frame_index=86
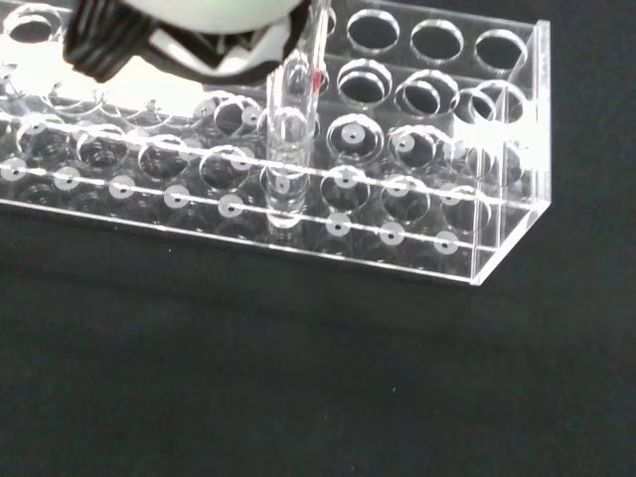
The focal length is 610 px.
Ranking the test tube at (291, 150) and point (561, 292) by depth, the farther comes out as point (561, 292).
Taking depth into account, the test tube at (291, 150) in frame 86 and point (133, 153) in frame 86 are 8 centimetres apart.
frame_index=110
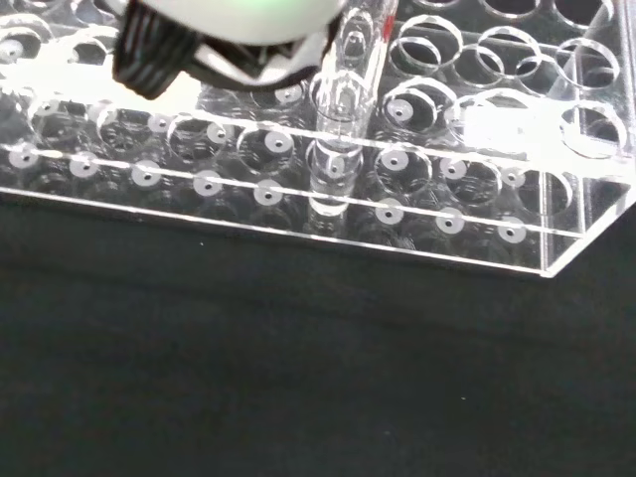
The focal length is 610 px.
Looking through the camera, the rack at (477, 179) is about 22 centimetres away.
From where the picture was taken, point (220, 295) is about 22 centimetres away.
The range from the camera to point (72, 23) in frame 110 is 20 centimetres.
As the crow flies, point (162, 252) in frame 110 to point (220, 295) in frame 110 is 3 centimetres.
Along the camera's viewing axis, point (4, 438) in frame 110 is 20 centimetres out.
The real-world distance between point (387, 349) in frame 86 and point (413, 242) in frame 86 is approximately 5 centimetres.
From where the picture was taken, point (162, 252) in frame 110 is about 23 centimetres away.
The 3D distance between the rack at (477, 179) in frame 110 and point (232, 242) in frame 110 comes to 9 centimetres.
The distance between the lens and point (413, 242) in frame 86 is 27 centimetres.
